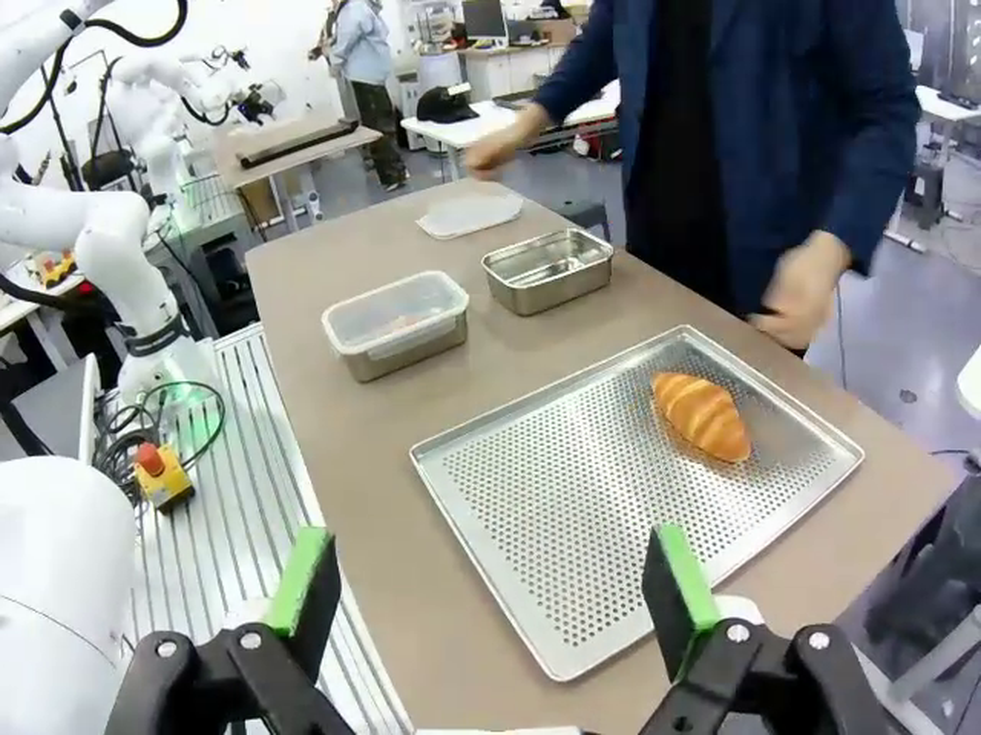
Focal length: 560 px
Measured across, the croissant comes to 7.2 cm.
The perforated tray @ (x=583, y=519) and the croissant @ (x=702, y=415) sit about 16.5 cm from each other.
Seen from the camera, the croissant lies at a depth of 54.4 cm.
